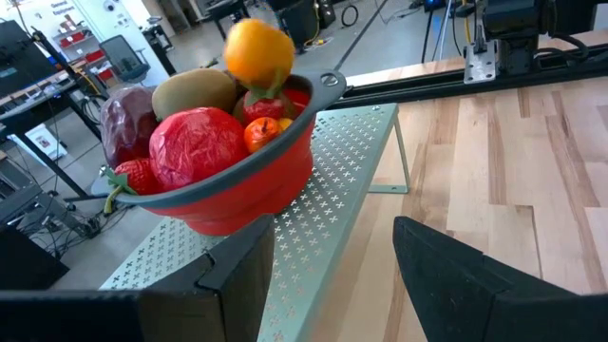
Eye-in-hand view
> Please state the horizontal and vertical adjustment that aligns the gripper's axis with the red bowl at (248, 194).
left by 5.4 cm, down by 3.7 cm
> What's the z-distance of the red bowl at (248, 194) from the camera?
22.8 cm
